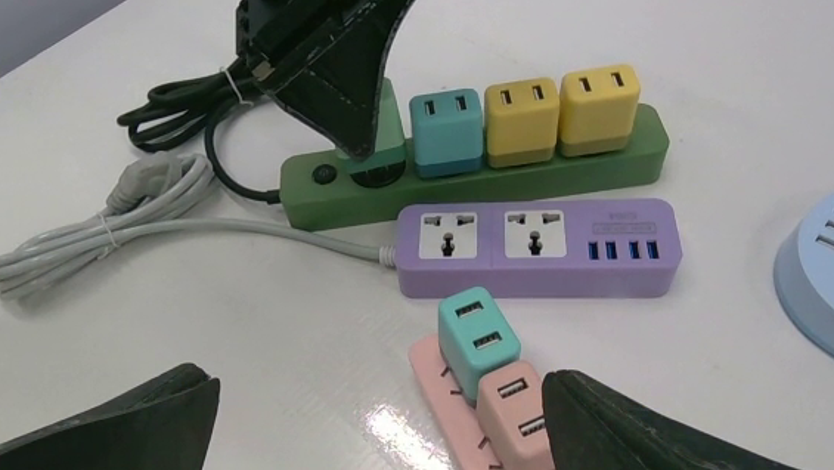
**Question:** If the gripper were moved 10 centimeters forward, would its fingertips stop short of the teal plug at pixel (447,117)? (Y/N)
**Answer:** Y.

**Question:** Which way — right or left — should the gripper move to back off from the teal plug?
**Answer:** left

